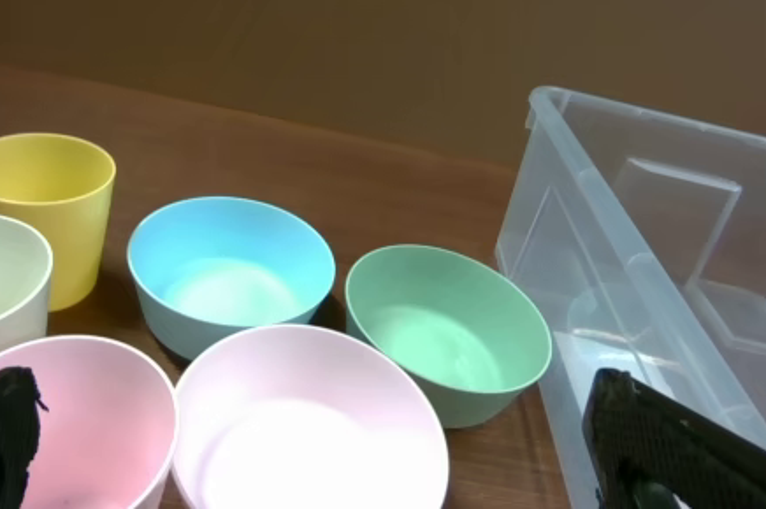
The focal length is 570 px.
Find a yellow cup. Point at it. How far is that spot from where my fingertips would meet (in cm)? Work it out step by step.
Where the fingertips would meet: at (310, 395), depth: about 9.5 cm
Yellow cup: at (36, 176), depth: about 33.4 cm
Forward = object depth - fingertip depth = 33.4 - 9.5 = 23.9 cm
Right of the fingertips: about -16.4 cm
Down from the fingertips: about -4.4 cm
Straight-line distance = sqrt(forward^2 + right^2 + down^2) = sqrt(23.9^2 + (-16.4)^2 + (-4.4)^2) = 29.3 cm
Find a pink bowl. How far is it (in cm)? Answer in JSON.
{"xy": [311, 432], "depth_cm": 28.1}
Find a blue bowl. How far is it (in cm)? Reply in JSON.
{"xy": [231, 262], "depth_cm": 38.8}
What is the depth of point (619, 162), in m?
0.427
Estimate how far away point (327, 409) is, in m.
0.291
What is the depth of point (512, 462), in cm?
29.9
